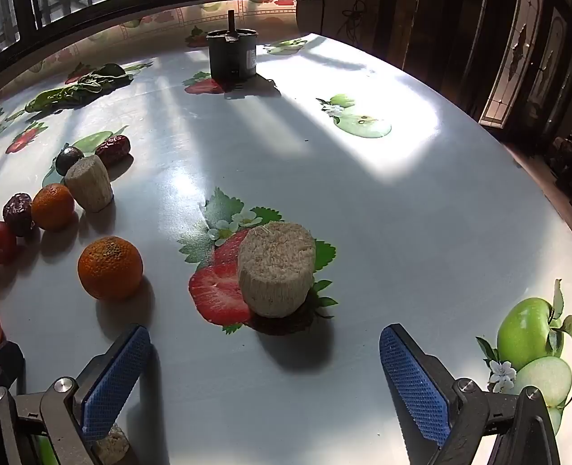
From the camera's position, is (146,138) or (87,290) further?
(146,138)

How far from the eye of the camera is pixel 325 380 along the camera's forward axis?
100 millimetres

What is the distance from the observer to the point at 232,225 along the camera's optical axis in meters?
0.148

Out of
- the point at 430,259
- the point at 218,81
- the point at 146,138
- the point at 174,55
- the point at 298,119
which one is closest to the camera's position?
the point at 430,259

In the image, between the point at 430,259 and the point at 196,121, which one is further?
the point at 196,121

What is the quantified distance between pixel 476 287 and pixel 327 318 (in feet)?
0.305

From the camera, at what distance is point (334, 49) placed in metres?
0.329

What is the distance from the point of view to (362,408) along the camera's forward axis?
9.3 cm

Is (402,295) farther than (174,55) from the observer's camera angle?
No

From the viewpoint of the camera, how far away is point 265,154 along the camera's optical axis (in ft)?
0.631

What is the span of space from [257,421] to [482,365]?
0.112 meters

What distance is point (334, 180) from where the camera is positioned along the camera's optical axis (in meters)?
0.178

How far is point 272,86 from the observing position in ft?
0.927

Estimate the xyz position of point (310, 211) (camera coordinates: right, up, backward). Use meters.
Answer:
(0.014, 0.012, -0.159)

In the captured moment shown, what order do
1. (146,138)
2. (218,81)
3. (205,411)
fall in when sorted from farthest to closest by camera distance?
(218,81) > (146,138) > (205,411)

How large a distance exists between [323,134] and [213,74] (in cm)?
18.3

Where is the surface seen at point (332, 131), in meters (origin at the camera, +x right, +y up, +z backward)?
(0.040, 0.085, -0.220)

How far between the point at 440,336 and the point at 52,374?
0.629ft

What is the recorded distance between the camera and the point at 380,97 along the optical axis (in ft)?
0.785

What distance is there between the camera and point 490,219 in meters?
0.150

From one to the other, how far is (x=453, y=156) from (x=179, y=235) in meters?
0.198

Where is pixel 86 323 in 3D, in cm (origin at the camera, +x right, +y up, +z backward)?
(-9.8, -4.4, -10.4)

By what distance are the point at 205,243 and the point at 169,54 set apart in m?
0.448
